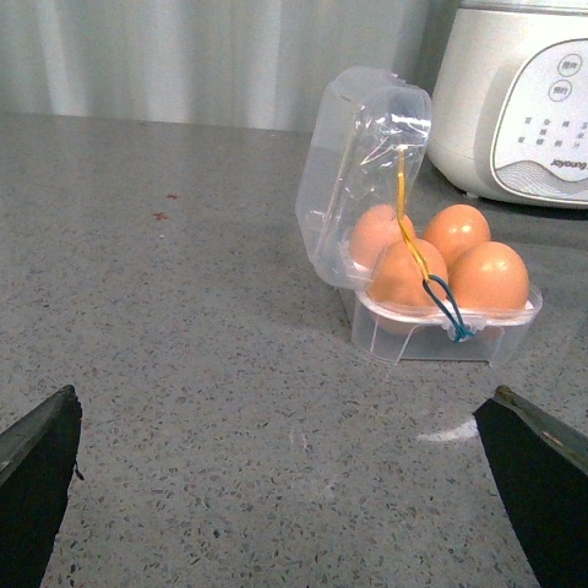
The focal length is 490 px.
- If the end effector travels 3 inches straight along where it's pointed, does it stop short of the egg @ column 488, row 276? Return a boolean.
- True
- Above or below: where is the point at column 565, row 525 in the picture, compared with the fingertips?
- In the picture, the point at column 565, row 525 is below the fingertips.
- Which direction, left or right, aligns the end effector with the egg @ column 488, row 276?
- Right, that's it.
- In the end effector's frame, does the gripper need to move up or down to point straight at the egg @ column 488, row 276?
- Go down.
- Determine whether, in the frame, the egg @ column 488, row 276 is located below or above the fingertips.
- The egg @ column 488, row 276 appears above the fingertips in the frame.
